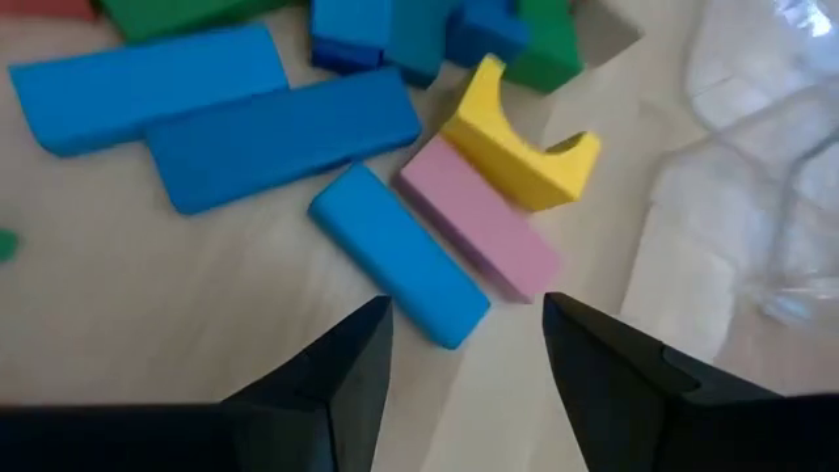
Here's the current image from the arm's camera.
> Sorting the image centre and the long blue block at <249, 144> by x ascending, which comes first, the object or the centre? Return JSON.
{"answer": "the object"}
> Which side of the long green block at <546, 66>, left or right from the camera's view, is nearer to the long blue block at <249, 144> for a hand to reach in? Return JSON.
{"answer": "left"}
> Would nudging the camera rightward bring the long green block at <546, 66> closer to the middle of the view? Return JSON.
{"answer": "yes"}
